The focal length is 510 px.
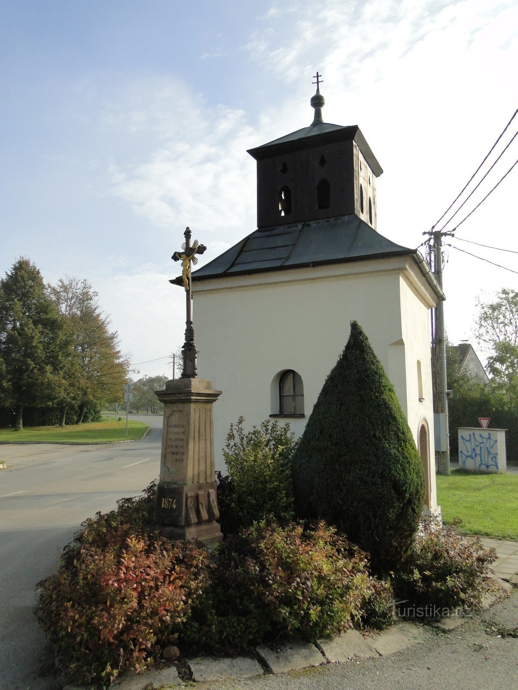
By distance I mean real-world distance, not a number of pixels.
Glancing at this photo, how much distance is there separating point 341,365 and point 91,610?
13.3 ft

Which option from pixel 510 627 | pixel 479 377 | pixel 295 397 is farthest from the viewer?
pixel 479 377

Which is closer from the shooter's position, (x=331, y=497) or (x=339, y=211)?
(x=331, y=497)

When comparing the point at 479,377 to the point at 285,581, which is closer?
the point at 285,581

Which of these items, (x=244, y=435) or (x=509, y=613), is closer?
(x=509, y=613)

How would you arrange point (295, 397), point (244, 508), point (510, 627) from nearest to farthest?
point (510, 627), point (244, 508), point (295, 397)

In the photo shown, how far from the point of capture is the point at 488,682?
4211 mm

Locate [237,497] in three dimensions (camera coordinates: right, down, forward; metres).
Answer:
(-0.30, 2.13, 7.08)

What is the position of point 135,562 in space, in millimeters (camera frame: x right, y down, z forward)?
(-1122, 1980, 4605)

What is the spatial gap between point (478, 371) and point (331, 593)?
48787 mm

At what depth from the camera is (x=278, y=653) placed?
14.7 feet

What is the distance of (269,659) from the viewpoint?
439cm

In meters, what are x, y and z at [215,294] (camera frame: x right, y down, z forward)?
(-0.91, -1.06, 10.56)

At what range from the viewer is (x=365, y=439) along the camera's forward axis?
6.06 m

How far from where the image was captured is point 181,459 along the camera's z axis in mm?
6305

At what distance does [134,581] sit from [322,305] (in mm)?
6320

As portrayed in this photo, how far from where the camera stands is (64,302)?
4247 cm

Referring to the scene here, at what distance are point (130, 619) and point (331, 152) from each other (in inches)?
394

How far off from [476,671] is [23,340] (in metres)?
37.6

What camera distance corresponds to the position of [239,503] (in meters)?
7.07

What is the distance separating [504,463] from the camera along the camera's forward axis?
772 inches

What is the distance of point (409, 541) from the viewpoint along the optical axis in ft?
19.2

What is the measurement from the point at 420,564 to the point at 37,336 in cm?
3606
